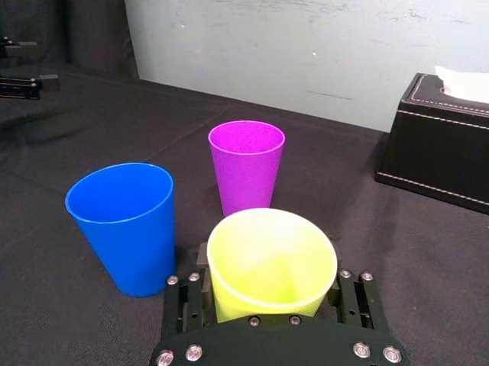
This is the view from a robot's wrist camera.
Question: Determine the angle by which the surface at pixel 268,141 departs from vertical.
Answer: 10°

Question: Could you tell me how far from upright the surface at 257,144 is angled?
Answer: 8°

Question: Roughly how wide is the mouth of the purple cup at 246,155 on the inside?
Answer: 5.9 cm

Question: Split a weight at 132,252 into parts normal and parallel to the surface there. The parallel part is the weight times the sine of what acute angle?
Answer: 83°

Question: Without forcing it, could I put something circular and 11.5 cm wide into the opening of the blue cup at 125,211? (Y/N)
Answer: N

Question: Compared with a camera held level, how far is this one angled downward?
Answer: 35°

